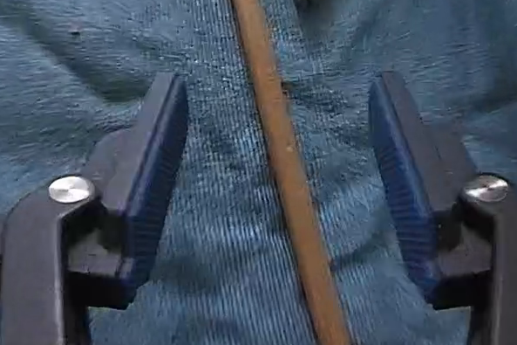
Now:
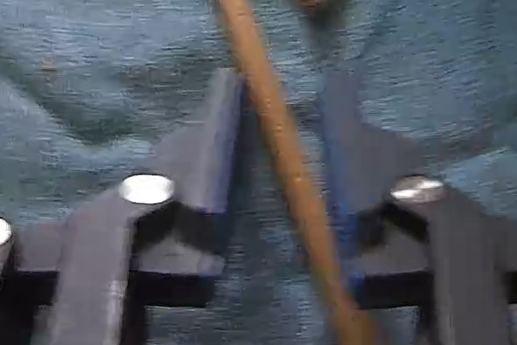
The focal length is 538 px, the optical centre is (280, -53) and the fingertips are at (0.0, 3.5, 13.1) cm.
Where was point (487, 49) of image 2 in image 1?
[460, 51]
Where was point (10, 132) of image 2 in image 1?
[35, 87]
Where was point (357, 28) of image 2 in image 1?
[347, 22]
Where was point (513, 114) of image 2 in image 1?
[478, 109]
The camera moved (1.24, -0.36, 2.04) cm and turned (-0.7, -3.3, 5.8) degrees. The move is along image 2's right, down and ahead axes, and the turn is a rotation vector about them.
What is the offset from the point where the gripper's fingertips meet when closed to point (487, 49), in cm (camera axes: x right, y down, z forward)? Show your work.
In image 1: (460, 51)
Lens distortion: too large to triangulate
Depth by eye: about 14.1 cm
Right of the camera: about 5.8 cm
Down from the camera: about 2.8 cm
Offset = (right, down, depth) - fingertips = (5.8, 2.8, 14.1) - (0.0, 3.5, 13.1) = (5.8, -0.7, 1.0) cm
Between the fingers? no
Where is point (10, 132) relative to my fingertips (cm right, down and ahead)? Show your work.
In image 1: (35, 87)
Lens distortion: too large to triangulate
Depth by eye: about 11.7 cm
Right of the camera: about -6.8 cm
Down from the camera: about 4.6 cm
Offset = (right, down, depth) - fingertips = (-6.8, 4.6, 11.7) - (0.0, 3.5, 13.1) = (-6.8, 1.1, -1.4) cm
Between the fingers? no
